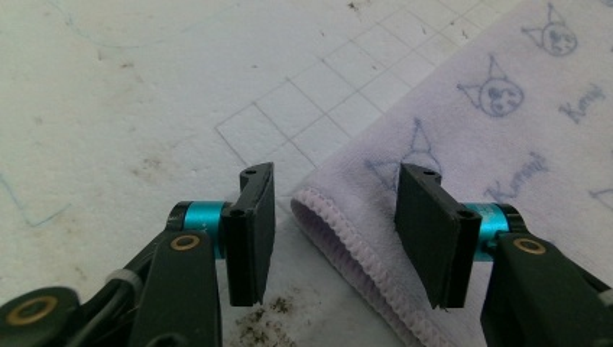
**Please estimate how far the surface at (389, 81) lies from the surface at (243, 75). Tell me briefly.**
About 6.6 cm apart.

**Please estimate how far the surface at (398, 99) lies from the surface at (396, 279). Tell me briefly.**
About 8.0 cm apart.

**Please estimate how far the surface at (354, 48) lies from the surface at (343, 58). Tell me briefly.**
About 0.9 cm apart.

